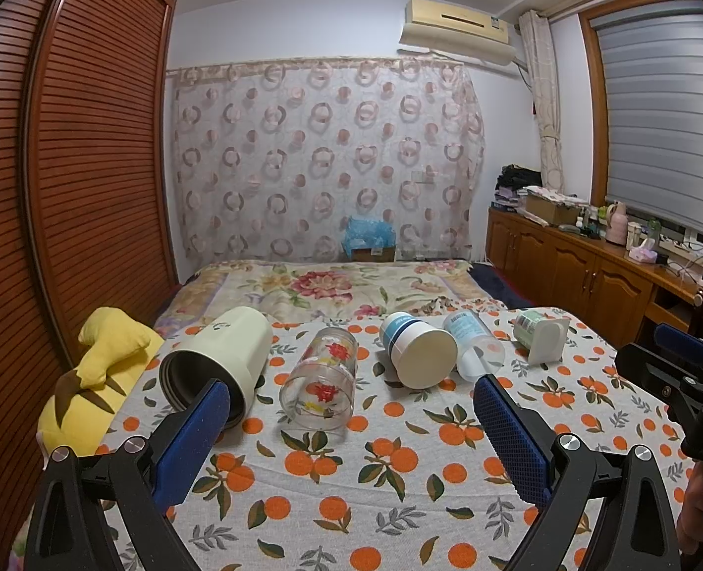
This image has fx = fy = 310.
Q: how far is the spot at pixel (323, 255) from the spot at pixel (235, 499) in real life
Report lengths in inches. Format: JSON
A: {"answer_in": 82.6}
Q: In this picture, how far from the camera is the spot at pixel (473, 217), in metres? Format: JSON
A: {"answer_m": 2.228}
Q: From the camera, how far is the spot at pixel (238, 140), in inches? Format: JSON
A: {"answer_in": 73.7}
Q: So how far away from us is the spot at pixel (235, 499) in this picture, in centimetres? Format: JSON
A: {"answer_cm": 18.2}
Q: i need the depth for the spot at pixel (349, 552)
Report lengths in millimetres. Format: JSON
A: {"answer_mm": 148}
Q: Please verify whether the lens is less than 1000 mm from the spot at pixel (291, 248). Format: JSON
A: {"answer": false}
